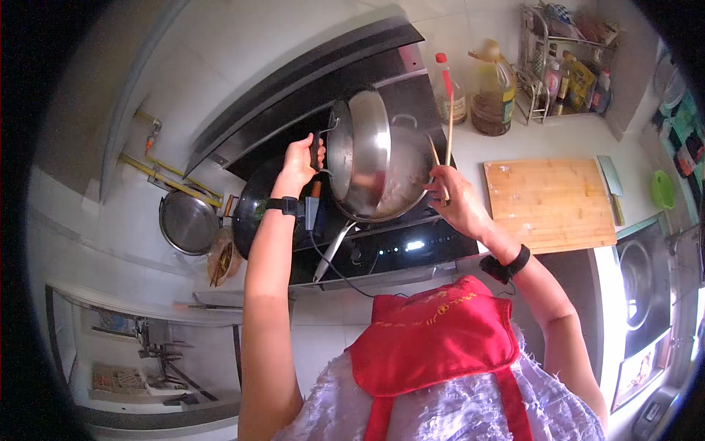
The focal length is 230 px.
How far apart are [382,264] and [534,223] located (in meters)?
0.500

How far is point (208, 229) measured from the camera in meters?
0.999

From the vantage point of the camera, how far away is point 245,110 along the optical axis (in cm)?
56.8

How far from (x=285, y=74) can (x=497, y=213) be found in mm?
724

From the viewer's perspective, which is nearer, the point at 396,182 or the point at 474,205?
the point at 474,205

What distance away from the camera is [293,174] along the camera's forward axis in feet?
1.366

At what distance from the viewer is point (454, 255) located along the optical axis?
0.675 m

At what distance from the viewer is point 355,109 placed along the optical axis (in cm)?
38.3

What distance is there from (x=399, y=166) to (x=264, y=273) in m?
0.490

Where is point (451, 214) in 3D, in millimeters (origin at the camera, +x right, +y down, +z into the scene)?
(137, -27, 373)

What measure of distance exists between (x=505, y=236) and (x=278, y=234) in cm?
39.5

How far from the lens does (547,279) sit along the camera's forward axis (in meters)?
0.302

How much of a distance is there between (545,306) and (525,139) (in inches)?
24.02

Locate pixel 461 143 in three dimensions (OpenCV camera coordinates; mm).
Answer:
(319, -308, 719)

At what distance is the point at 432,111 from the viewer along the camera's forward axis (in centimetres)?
65.8

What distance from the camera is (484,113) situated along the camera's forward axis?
615mm

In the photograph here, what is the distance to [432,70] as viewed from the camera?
1.977 feet

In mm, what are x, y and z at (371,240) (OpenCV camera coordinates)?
(0, 33, 731)

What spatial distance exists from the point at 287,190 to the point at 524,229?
24.48 inches
